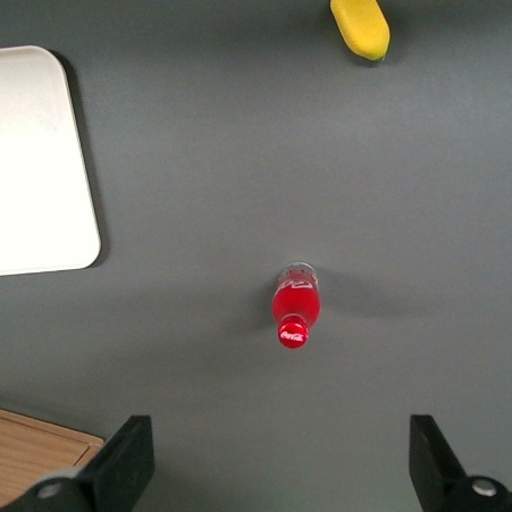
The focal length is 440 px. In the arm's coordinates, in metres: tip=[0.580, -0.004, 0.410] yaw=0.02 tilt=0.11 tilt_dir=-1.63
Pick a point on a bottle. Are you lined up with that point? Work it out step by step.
Bottle: pixel (296, 305)
Spot straight below the gripper: (299, 239)
Gap right in the picture ≈ -0.001 m
Gap up in the picture ≈ -0.045 m
Picture right, in the arm's axes = (cos(yaw), sin(yaw)) = (cos(0.02), sin(0.02)) = (1.000, 0.020)
Picture up, in the arm's axes = (-sin(yaw), cos(yaw)) = (-0.020, 1.000)
Move = gap right · picture right + gap up · picture up = -0.001 · (1.000, 0.020) + (-0.045) · (-0.020, 1.000) = (0.000, -0.045) m
Goal = tip + move = (0.580, -0.004) + (0.000, -0.045) = (0.580, -0.049) m
Length of the move = √(0.000² + (-0.045)²) = 0.045 m
Lined up (within 0.02 m)? 0.045 ≥ 0.02, so no
